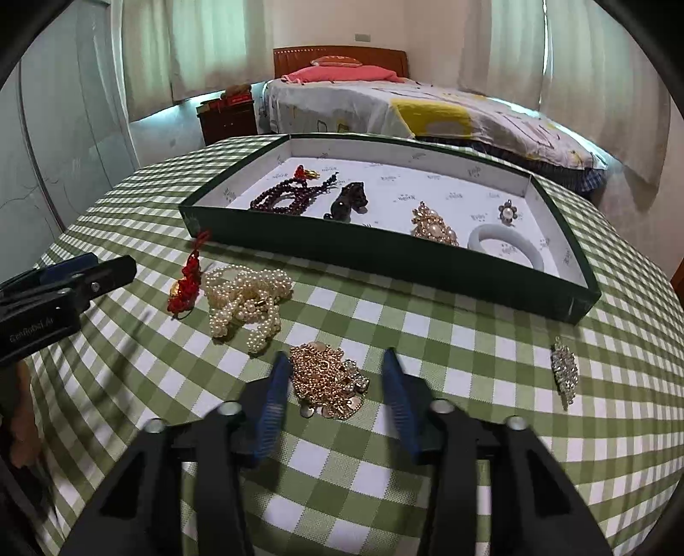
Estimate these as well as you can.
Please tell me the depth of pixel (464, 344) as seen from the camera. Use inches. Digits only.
5.1
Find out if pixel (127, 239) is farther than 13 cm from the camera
Yep
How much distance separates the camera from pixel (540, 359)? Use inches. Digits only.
4.6
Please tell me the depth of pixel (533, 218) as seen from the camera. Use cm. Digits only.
21.9
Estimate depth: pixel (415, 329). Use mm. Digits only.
139
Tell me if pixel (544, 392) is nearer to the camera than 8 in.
Yep
